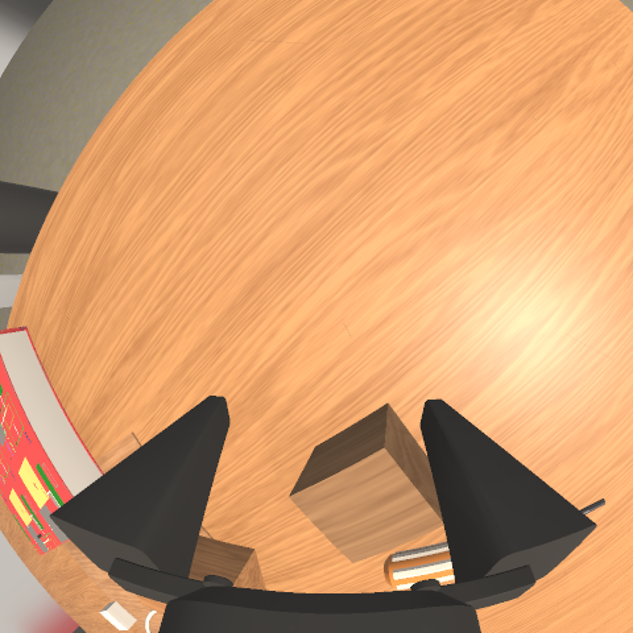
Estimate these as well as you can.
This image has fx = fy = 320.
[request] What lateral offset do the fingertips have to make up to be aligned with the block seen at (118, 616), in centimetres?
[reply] left by 22.8 cm
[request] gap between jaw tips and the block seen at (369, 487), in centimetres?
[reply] about 3.2 cm
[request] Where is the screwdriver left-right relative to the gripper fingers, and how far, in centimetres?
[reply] right by 4.9 cm
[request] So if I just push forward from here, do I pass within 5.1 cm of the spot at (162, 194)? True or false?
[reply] false
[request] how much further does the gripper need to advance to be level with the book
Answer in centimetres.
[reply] about 0.6 cm
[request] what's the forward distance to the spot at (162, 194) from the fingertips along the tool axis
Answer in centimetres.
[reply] about 6.0 cm
